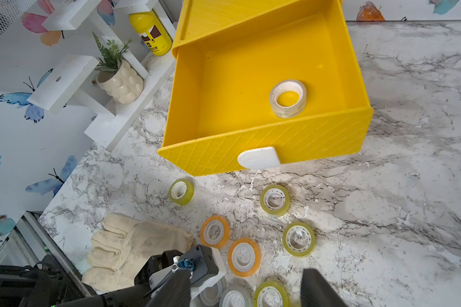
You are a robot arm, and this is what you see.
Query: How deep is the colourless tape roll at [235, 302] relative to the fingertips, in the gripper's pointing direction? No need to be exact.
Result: 13 cm or so.
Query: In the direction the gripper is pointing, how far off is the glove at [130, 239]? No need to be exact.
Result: Around 25 cm forward.
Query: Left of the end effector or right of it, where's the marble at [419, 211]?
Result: right
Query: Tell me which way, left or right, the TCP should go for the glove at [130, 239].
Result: My answer: left.
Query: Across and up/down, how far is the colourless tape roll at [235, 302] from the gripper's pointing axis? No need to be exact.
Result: Go 1 cm left and 23 cm down.
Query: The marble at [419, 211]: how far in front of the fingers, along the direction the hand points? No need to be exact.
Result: The marble at [419, 211]: 17 cm.
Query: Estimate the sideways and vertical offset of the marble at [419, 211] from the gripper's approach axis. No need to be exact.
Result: It's 24 cm right and 9 cm down in the gripper's frame.
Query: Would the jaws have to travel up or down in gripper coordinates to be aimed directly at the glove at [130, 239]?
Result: In the gripper frame, pointing straight at the glove at [130, 239] requires the gripper to move down.
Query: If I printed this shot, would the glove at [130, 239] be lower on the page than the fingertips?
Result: No.
